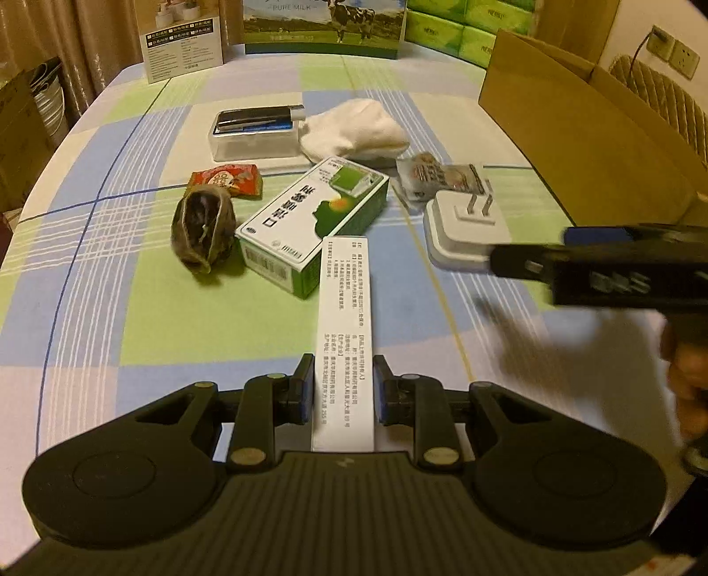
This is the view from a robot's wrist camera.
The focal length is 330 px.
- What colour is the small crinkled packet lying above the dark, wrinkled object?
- Mostly red
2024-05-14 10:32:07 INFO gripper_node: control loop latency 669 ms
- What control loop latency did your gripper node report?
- 669 ms
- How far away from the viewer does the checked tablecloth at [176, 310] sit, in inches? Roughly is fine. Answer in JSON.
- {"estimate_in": 8}
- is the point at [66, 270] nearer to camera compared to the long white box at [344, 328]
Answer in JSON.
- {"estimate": false}
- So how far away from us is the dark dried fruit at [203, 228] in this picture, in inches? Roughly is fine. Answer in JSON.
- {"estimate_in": 7}
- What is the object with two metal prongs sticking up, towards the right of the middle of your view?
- It is a white power plug or adapter.
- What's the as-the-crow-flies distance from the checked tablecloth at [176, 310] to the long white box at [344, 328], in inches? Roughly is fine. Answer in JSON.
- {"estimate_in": 5}
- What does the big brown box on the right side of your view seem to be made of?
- Cardboard
